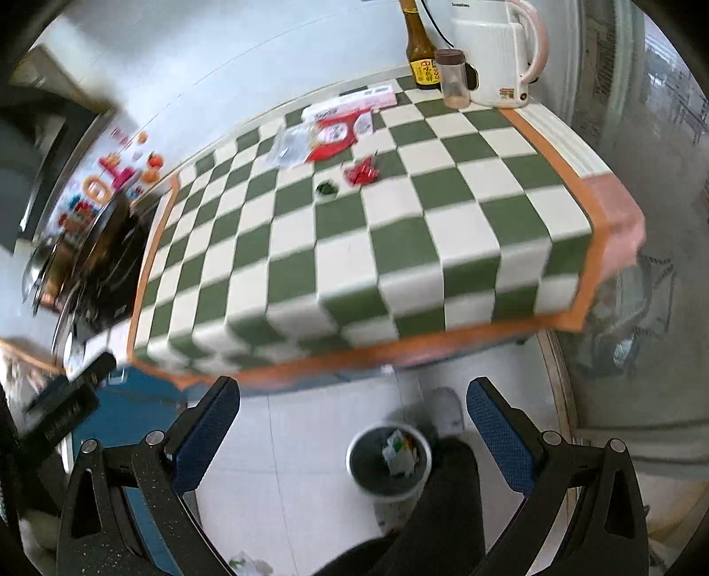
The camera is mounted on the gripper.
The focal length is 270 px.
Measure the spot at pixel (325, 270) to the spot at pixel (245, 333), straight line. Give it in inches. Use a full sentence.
The vector from the spot at pixel (325, 270) to the spot at pixel (245, 333) has a length of 6.0 inches.
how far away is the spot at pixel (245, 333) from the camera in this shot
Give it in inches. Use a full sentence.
The spot at pixel (245, 333) appears at a camera distance of 14.6 inches.
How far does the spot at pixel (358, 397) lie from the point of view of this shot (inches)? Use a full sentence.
Measured from the camera, the spot at pixel (358, 397) is 41.1 inches away.
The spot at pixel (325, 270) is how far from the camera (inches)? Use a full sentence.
The spot at pixel (325, 270) has a depth from the camera of 13.5 inches.
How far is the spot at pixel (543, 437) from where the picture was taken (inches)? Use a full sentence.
By my estimate, the spot at pixel (543, 437) is 2.7 inches from the camera.
